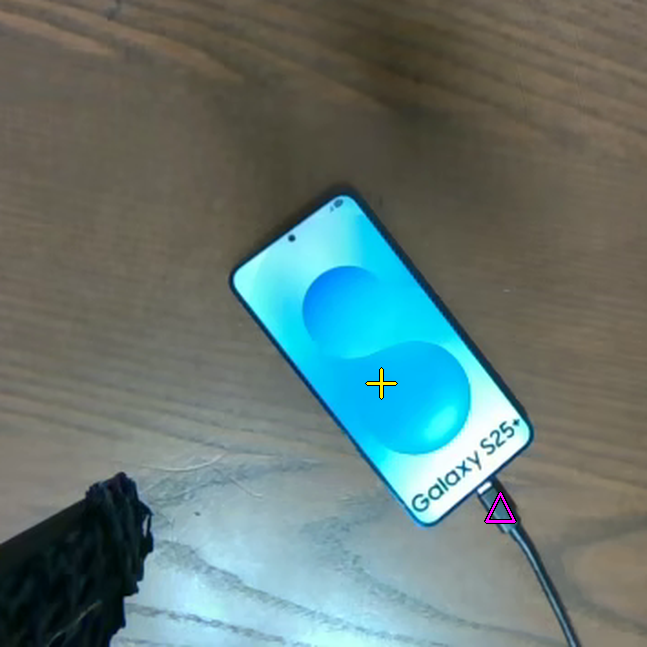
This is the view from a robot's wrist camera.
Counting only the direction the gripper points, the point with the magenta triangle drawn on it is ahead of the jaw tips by 15.6cm.
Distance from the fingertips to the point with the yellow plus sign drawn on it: 19.1cm.
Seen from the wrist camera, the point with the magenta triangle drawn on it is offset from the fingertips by 4.9cm right.
